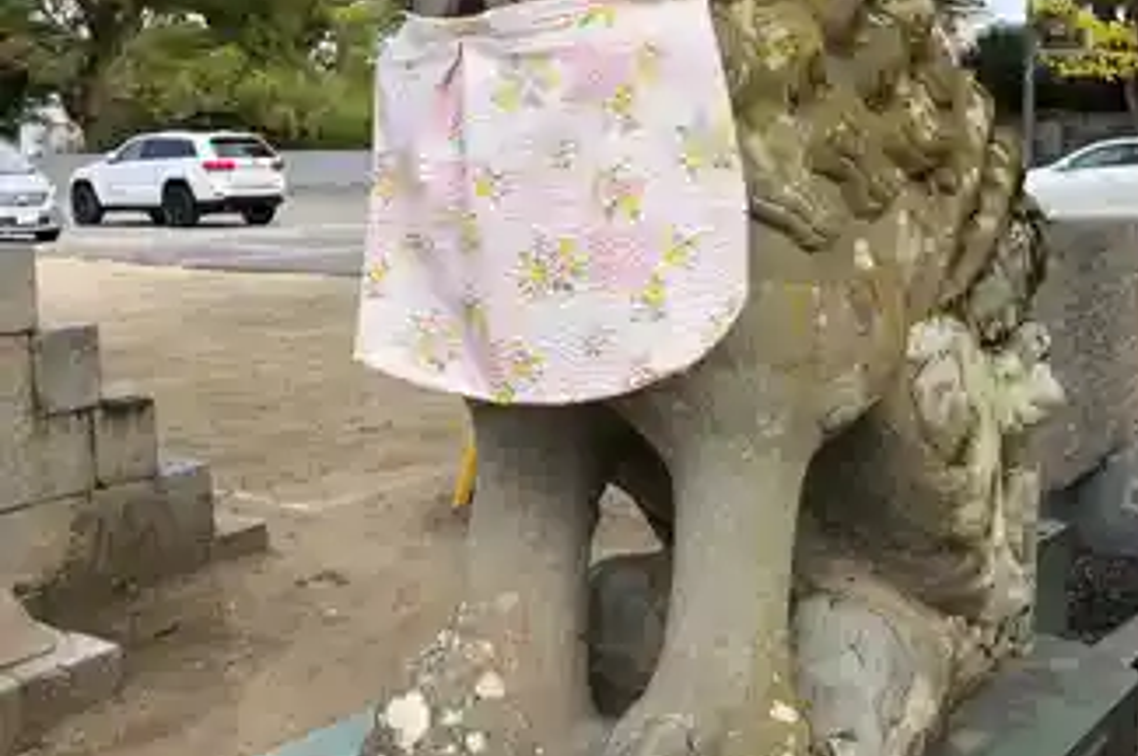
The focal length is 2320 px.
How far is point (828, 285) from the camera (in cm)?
197.8
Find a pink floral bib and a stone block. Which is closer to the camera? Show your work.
Pink floral bib: at (561, 190), depth ≈ 195.2 cm
Stone block: at (1094, 344), depth ≈ 398.4 cm
Comparison: 195.2 < 398.4
Answer: pink floral bib
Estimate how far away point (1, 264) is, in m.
3.73
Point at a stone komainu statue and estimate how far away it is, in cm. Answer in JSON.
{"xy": [863, 243], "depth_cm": 200.5}
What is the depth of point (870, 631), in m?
2.05
